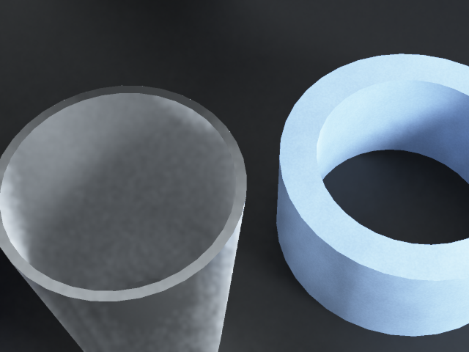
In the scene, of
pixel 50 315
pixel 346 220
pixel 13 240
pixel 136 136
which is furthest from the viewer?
pixel 50 315

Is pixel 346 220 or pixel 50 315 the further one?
pixel 50 315

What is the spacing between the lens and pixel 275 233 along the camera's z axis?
343 millimetres

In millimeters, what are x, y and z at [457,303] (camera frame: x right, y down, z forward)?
(82, 47, 295)

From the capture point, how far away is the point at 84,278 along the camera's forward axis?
298 mm

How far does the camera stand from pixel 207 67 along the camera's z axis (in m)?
0.396

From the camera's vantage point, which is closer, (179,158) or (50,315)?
(179,158)

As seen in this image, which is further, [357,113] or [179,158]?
[357,113]

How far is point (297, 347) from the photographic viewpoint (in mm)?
314

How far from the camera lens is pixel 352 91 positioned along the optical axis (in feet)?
1.063

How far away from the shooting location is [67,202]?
27.0 centimetres

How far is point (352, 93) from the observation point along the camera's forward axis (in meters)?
0.323

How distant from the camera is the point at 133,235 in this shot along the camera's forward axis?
30.4cm

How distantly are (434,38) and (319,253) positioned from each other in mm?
161

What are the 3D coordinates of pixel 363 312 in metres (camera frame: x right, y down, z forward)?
(0.049, 0.052, 0.309)

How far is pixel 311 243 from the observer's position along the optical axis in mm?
296

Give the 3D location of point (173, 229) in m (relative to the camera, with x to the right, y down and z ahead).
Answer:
(-0.023, 0.020, 0.299)

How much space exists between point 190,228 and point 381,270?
0.069m

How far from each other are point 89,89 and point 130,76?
0.83 inches

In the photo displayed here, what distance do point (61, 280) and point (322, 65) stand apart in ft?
0.591

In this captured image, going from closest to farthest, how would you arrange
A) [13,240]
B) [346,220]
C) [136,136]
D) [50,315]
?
1. [13,240]
2. [136,136]
3. [346,220]
4. [50,315]

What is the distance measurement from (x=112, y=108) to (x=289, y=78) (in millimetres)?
156

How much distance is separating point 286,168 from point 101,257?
7.7 centimetres
